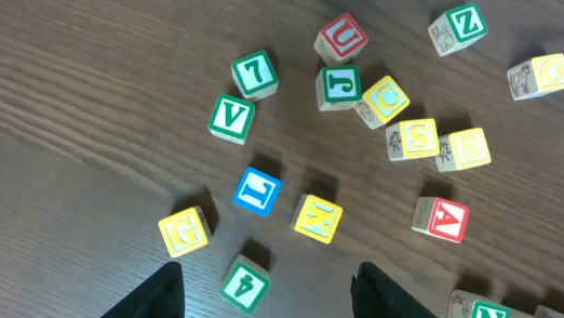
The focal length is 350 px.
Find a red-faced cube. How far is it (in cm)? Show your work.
Position in the image: (341, 38)
Opposite edges: (321, 55), (359, 26)
Size in the image = sqrt((359 - 321)^2 + (55 - 26)^2) = 48 px
Real size ≈ 3.8 cm
Distance = focal length * real size / size in the image = 350 * 3.8 / 48 = 27.7 cm
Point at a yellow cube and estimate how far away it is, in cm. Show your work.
Position in the image: (185, 232)
Opposite edges: (165, 240), (206, 223)
Size in the image = sqrt((206 - 165)^2 + (240 - 223)^2) = 44 px
Real size ≈ 3.3 cm
Distance = focal length * real size / size in the image = 350 * 3.3 / 44 = 26.2 cm
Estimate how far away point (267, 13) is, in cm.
31.7
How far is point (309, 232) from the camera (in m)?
0.271
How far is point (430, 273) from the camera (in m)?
0.302
